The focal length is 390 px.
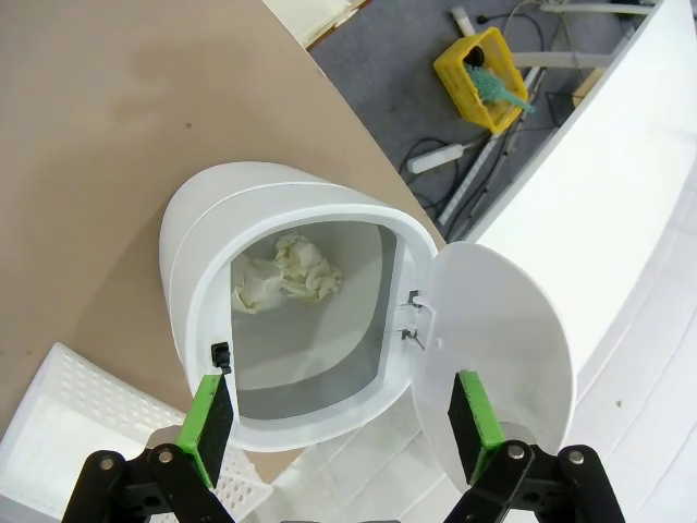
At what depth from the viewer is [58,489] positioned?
10.49 inches

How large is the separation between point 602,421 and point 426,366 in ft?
3.83

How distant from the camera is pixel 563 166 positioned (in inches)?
18.47

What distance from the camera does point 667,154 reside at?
69.8cm

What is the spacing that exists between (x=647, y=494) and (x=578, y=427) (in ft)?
1.10

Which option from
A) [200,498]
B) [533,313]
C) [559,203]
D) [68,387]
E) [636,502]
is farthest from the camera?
[636,502]

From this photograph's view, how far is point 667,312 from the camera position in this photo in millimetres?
1071

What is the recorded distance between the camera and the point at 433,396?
0.20 metres

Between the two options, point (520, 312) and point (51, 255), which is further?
point (51, 255)

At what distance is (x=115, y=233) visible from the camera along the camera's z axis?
23.6 cm

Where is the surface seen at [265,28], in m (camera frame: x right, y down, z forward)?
(-0.058, -0.166, 0.232)

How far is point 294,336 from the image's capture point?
0.946 feet

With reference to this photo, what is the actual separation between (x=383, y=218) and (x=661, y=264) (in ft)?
5.05

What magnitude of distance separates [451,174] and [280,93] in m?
1.35

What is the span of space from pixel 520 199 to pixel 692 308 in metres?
1.18

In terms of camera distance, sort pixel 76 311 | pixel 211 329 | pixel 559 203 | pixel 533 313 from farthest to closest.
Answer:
pixel 559 203, pixel 76 311, pixel 211 329, pixel 533 313

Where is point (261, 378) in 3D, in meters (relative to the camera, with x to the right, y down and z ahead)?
(-0.057, 0.070, 0.250)

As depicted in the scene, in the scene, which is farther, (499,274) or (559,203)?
(559,203)

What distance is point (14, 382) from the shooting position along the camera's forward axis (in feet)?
0.73

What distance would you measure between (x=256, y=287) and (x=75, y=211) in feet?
0.47

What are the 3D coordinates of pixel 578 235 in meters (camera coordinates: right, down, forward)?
(0.361, -0.057, 0.552)

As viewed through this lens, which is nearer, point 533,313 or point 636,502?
point 533,313

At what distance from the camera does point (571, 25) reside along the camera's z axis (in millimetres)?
1600
